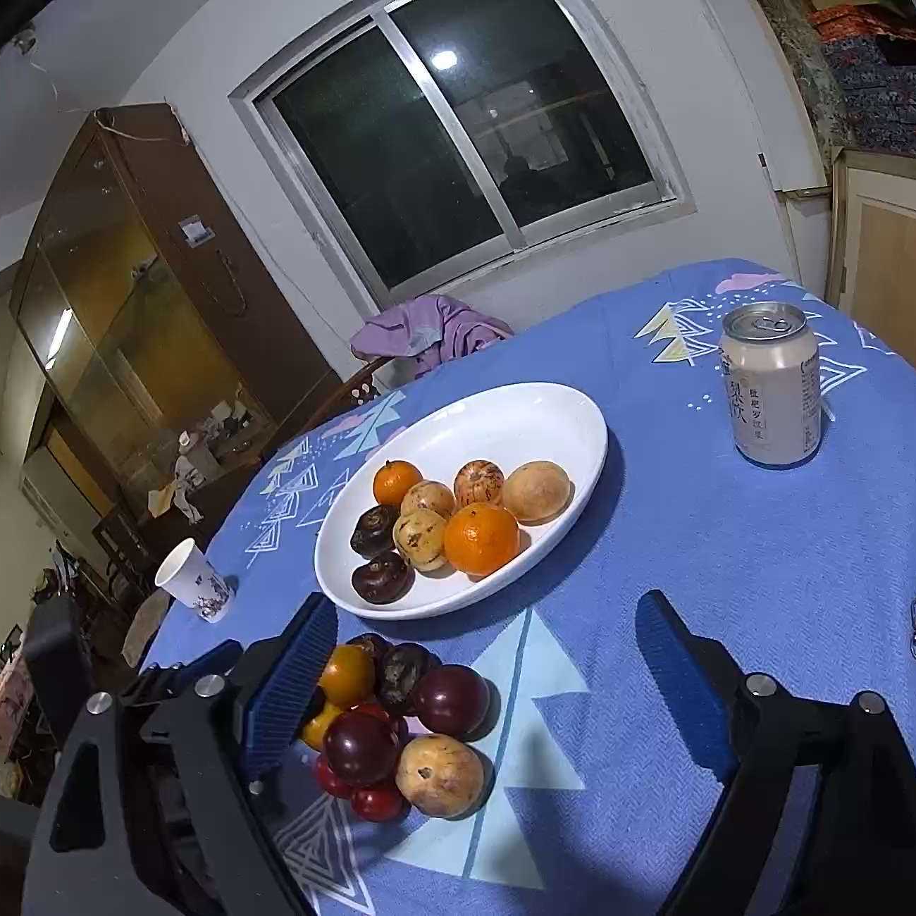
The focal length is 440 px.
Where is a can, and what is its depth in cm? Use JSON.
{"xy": [769, 348], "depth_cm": 19.1}
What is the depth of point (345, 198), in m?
1.270
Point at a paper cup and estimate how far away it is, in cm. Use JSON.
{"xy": [186, 573], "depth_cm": 38.1}
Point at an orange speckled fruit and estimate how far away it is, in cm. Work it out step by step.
Location: (483, 535)
Edge pixels: (444, 539), (519, 539)
Apparent size = 519 - 444 = 75 px
Physical size ~ 4.6 cm
Depth = focal length * physical size / apparent size = 440 * 4.6 / 75 = 27.0 cm
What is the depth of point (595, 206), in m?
1.172
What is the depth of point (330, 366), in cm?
153.1
